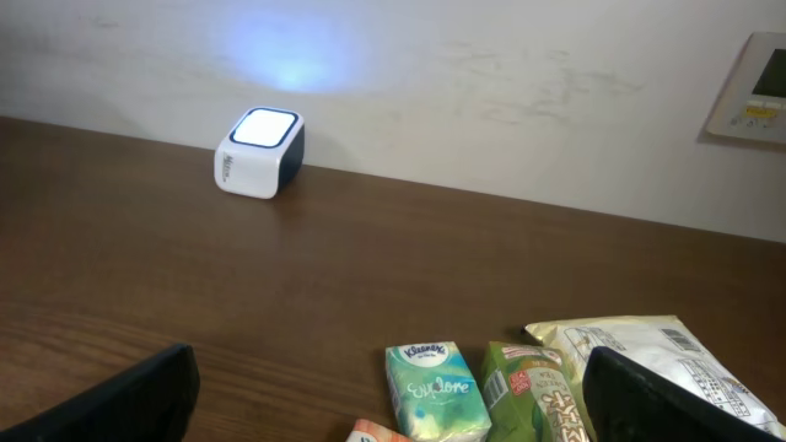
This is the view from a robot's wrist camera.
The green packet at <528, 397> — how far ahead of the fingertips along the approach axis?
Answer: Approx. 10 centimeters.
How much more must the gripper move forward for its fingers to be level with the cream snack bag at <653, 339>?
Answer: Approx. 16 centimeters.
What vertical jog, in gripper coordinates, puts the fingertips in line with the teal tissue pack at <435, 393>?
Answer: Down 14 centimeters.
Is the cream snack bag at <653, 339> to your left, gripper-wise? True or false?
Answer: False.
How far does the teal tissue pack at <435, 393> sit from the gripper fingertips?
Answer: Approx. 19 centimeters.
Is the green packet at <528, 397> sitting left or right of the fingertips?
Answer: Right.
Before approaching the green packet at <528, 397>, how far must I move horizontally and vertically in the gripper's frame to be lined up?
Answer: Right 8 centimeters, down 13 centimeters.
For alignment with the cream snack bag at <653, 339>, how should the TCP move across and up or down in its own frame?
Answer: Right 20 centimeters, down 13 centimeters.
